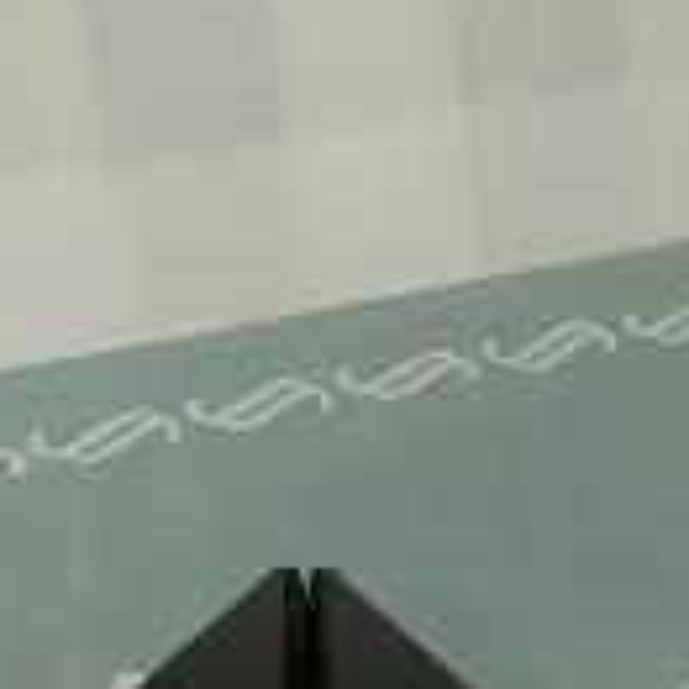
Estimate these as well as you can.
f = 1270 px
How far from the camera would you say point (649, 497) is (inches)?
That's 12.3 inches.

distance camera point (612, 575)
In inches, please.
About 12.4 inches from the camera.

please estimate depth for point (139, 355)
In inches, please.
It's 11.1 inches away.

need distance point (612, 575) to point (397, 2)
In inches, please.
Roughly 5.8 inches.

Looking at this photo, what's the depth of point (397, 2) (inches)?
About 11.1 inches from the camera.

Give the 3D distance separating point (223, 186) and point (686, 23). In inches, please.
It's about 4.5 inches.

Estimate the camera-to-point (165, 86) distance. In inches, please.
Depth: 10.8 inches.

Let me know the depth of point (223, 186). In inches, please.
Roughly 11.0 inches.

